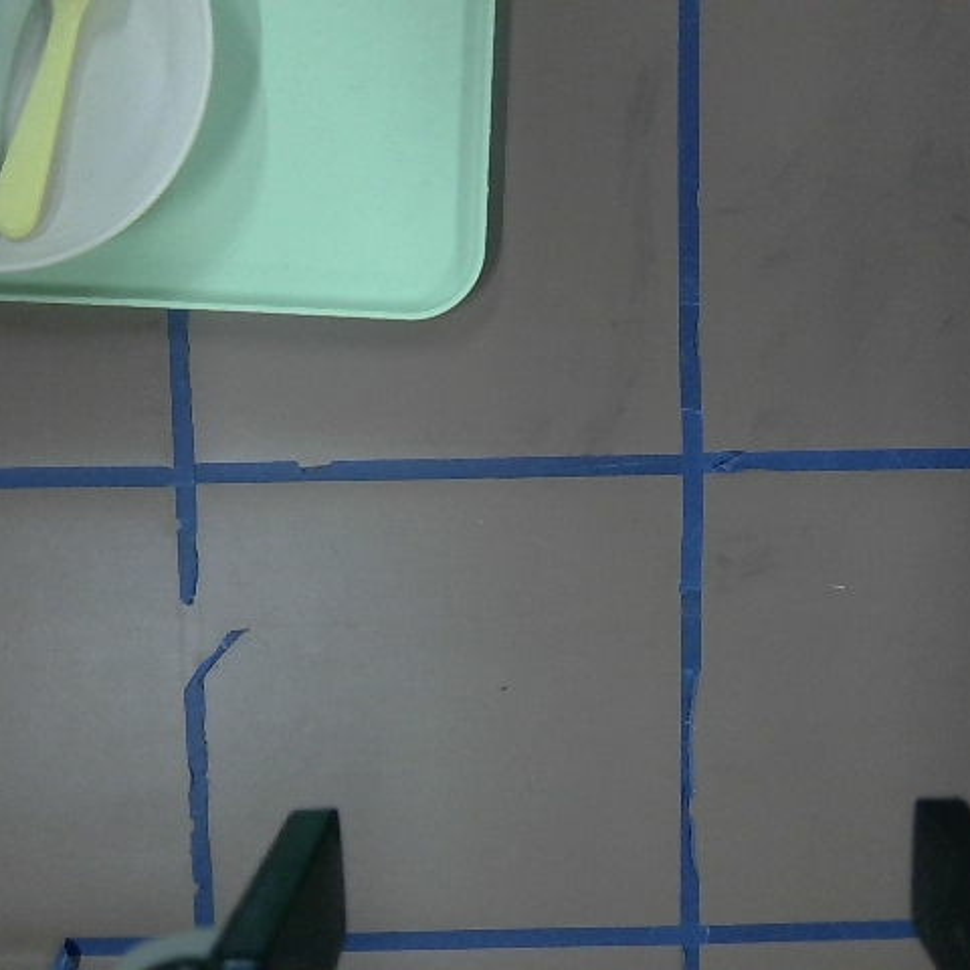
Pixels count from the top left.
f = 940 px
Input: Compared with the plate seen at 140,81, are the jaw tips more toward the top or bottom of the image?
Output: bottom
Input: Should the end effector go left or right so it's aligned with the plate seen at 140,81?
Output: left
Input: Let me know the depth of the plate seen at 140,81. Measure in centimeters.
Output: ~43.2 cm
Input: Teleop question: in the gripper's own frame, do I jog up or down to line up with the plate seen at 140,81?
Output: up
